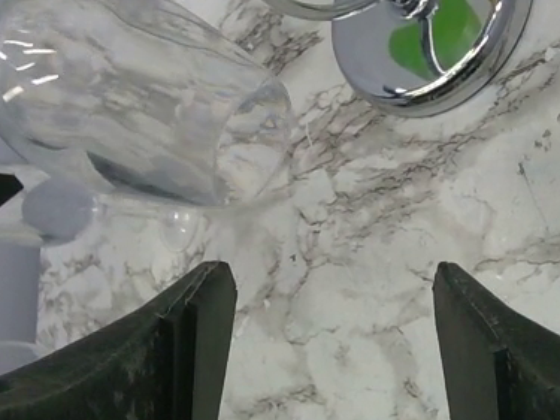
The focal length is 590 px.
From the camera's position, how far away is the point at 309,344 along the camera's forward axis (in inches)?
16.91

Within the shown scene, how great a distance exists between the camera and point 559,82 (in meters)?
0.300

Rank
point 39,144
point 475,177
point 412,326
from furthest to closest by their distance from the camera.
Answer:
point 412,326 > point 475,177 > point 39,144

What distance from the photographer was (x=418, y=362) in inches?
13.98

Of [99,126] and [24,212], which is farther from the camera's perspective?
[24,212]

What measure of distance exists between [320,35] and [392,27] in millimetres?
94

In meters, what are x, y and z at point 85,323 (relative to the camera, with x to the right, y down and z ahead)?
(-0.224, 0.132, 0.716)

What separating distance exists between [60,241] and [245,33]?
23.9 cm

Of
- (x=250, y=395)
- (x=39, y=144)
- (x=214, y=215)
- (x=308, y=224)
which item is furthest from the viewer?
(x=214, y=215)

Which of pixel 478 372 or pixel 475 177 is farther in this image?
pixel 475 177

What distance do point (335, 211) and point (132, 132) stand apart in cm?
24.3

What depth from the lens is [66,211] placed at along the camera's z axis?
20.01 inches

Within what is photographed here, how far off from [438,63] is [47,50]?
23.1 cm

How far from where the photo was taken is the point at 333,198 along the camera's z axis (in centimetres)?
42.3

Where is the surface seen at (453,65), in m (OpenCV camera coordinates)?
(0.101, -0.085, 0.331)

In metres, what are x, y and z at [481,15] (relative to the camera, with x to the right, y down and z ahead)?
(0.115, -0.111, 0.319)

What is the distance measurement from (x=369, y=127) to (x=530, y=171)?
12.6cm

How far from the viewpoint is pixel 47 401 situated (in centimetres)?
6.9

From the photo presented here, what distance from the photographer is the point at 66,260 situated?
30.33 inches

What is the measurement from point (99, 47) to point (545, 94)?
0.234 metres

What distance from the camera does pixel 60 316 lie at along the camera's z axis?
0.770 metres

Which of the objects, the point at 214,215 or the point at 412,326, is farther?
the point at 214,215

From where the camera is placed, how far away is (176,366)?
0.348 feet
